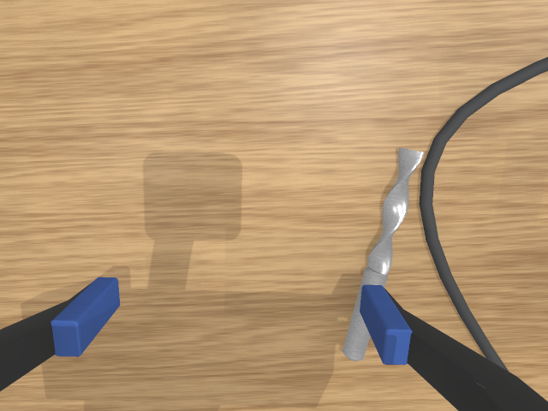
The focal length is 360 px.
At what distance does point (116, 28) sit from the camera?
0.496 ft

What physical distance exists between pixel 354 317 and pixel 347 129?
8.7cm

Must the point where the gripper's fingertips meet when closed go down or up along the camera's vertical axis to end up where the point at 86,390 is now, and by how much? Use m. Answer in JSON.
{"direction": "down", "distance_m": 0.061}

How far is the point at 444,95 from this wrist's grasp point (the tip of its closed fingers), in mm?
121

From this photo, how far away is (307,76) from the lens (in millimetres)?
154

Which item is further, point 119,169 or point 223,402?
point 223,402

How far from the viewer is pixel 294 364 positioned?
186 mm

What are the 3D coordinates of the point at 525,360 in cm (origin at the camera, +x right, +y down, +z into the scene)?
(12.7, 7.9, 18.3)

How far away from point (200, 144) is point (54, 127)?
65 mm

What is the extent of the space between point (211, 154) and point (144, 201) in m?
0.04

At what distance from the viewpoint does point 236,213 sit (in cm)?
16.8

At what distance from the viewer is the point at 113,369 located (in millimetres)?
188

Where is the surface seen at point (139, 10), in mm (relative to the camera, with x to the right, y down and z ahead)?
(-56, -80, 149)

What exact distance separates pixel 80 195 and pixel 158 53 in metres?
0.07

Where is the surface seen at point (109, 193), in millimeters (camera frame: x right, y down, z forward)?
(-76, -6, 167)

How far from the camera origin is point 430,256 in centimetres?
17.2

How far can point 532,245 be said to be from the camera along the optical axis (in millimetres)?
170

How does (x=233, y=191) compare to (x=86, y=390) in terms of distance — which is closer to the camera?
(x=233, y=191)

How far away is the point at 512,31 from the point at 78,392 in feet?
0.88

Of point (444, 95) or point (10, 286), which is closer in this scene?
point (444, 95)

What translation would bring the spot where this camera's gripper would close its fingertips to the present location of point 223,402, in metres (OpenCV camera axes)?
(-0.013, 0.067, 0.043)

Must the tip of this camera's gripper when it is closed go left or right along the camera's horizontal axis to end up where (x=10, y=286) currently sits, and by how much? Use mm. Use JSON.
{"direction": "left", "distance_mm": 116}

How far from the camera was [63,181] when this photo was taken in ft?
0.54

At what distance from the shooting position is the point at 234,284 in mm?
176
